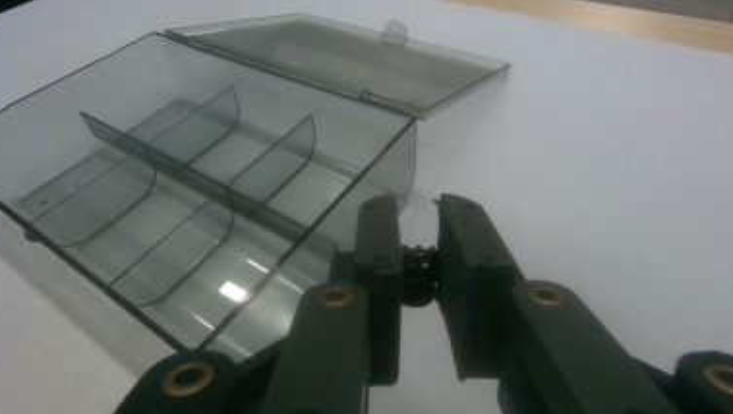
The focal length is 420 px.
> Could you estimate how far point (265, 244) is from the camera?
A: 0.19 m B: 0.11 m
A
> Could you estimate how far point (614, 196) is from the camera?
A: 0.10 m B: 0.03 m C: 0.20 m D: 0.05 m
C
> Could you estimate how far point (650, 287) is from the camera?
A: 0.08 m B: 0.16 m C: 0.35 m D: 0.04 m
B
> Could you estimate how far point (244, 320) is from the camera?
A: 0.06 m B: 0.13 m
B
